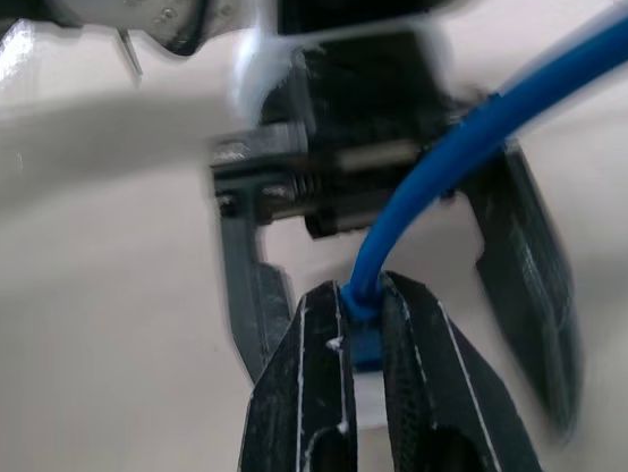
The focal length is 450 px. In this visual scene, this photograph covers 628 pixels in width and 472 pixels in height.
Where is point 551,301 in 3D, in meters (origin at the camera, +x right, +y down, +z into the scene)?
(0.055, 0.015, 0.103)

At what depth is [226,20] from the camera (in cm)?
18.1

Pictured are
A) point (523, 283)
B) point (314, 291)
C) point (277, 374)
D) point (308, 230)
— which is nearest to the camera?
point (277, 374)

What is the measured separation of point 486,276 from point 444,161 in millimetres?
67

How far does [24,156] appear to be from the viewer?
260 millimetres

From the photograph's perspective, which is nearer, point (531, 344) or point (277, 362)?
point (277, 362)

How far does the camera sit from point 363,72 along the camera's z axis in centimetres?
10.9

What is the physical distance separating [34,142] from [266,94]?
215mm

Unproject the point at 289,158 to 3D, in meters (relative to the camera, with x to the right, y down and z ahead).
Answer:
(-0.006, -0.020, 0.115)

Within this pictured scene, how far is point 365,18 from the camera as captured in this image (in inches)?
4.22

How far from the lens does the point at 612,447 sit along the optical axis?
11.9 cm

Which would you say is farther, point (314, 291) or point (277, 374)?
point (314, 291)

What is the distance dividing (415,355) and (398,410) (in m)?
0.011

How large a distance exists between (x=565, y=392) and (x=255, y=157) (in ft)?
0.307

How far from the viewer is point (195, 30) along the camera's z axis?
17.7cm

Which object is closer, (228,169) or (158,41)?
(228,169)

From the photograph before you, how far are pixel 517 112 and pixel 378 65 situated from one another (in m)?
0.054

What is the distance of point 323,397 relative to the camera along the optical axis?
62 millimetres

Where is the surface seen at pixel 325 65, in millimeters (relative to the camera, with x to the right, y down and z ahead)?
(3, -41, 107)

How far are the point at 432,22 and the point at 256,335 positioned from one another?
3.57 inches

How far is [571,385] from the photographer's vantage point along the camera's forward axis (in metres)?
0.101

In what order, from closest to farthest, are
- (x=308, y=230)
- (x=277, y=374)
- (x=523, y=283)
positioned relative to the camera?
(x=277, y=374)
(x=523, y=283)
(x=308, y=230)

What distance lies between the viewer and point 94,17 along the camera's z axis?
0.167 metres
